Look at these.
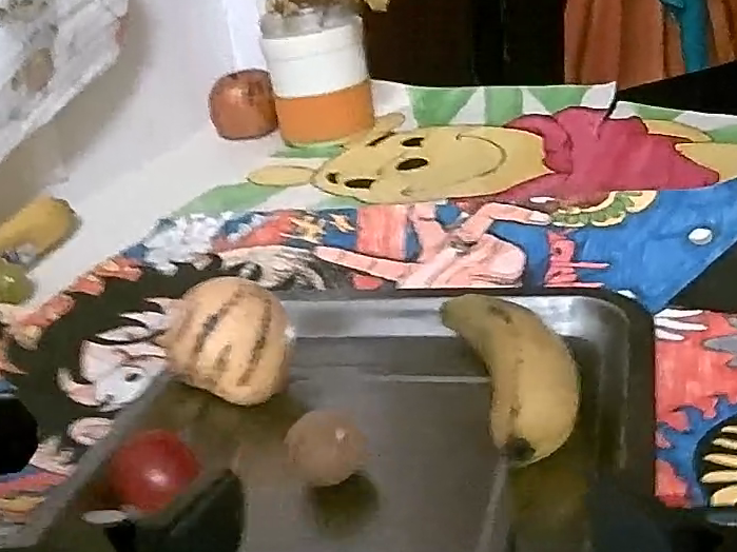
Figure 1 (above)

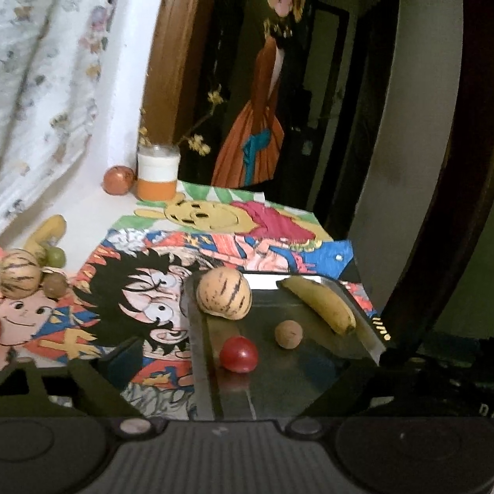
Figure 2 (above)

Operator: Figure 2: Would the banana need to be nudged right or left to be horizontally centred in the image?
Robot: right
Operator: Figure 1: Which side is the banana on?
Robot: right
